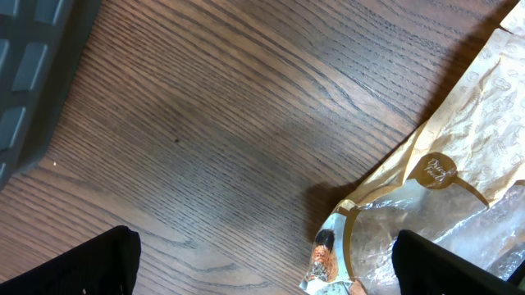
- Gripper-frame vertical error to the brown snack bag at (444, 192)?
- 2.1cm down
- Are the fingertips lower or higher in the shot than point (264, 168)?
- lower
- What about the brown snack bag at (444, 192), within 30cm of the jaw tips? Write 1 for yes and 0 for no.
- 1
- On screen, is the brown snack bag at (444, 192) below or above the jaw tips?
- above
